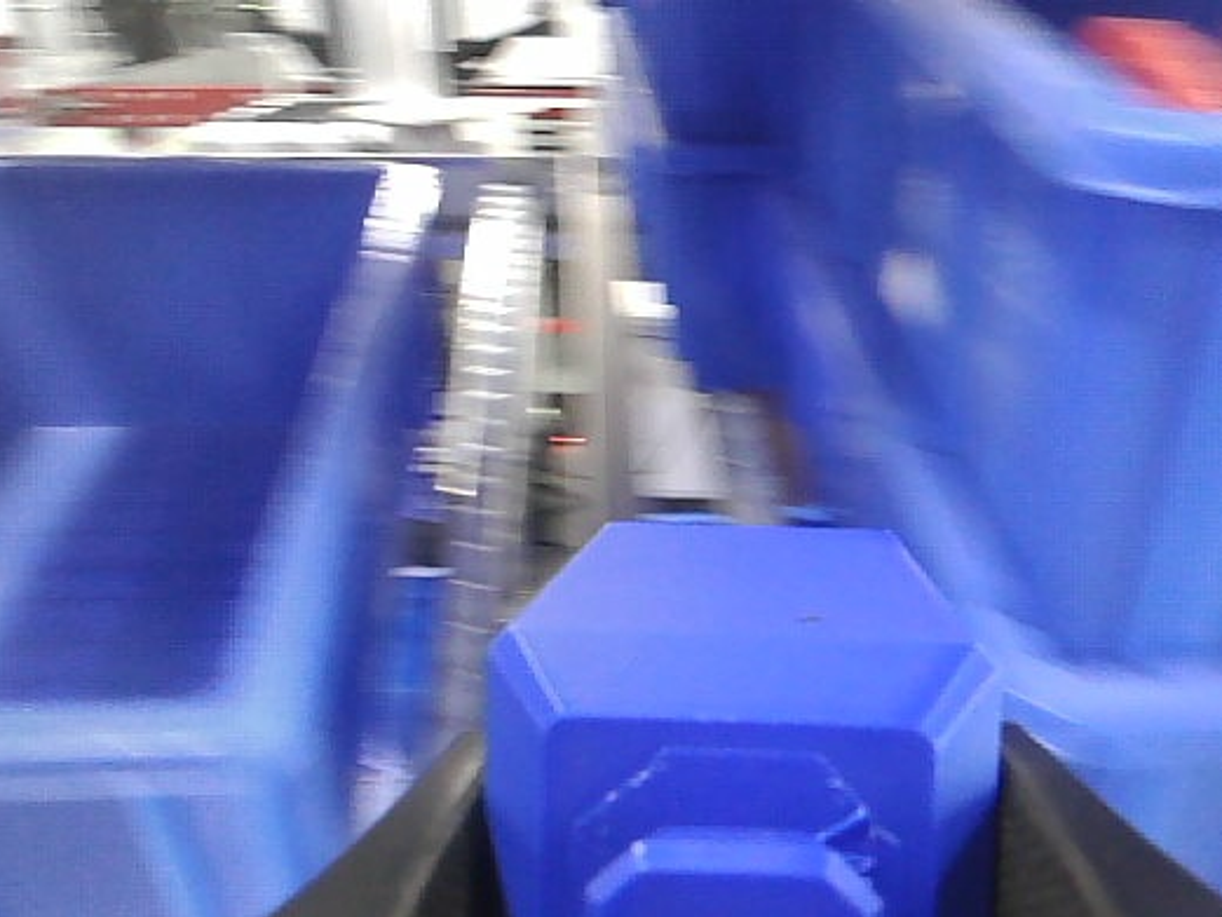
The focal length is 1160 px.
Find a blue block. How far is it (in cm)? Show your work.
Position in the image: (744, 716)
Edge pixels: (491, 816), (988, 833)
Span in pixels = √((988 − 491)² + (833 − 816)²) = 497 px
Real span ≈ 4.3 cm
Depth = focal length × real span ÷ span in pixels = 1160 × 4.3 ÷ 497 = 10.0 cm
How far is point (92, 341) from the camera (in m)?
0.73
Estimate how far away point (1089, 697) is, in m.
0.34
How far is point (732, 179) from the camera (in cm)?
74.1
